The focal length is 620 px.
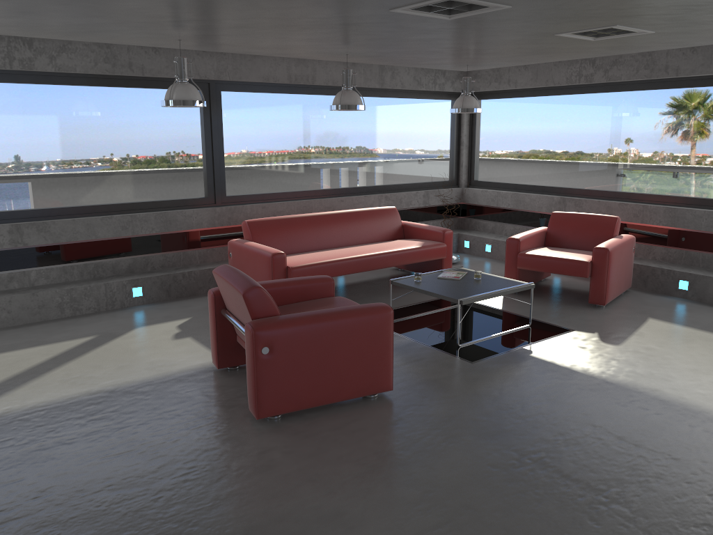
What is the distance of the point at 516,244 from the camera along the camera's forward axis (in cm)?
705

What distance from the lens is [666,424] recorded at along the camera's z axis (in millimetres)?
3984

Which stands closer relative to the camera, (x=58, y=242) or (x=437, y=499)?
(x=437, y=499)

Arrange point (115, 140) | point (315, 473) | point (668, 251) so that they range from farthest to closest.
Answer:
point (668, 251)
point (115, 140)
point (315, 473)

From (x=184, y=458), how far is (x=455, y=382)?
207 centimetres

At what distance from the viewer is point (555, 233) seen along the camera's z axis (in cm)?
752

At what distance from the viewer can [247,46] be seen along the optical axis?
5776 millimetres

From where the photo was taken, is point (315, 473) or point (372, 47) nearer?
point (315, 473)

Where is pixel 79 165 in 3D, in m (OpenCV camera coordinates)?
(-2.97, -1.10, 6.64)

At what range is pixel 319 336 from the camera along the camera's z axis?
13.3ft

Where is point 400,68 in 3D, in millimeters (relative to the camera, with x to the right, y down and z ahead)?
(622, -2843, 8830)

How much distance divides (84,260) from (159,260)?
2.68 feet

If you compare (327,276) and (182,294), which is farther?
(182,294)

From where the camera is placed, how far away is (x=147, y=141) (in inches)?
277

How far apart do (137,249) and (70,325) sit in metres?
1.26

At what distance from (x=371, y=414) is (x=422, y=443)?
0.50 meters

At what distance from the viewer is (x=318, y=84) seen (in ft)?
26.5

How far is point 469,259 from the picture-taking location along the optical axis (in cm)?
917

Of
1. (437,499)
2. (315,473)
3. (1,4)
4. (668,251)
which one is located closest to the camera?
(437,499)

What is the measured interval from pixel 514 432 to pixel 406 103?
20.9 ft

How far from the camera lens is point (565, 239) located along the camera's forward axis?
7443mm

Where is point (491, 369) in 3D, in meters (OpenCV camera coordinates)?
(1.07, 0.81, 4.92)

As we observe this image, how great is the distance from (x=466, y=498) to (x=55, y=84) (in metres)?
5.74
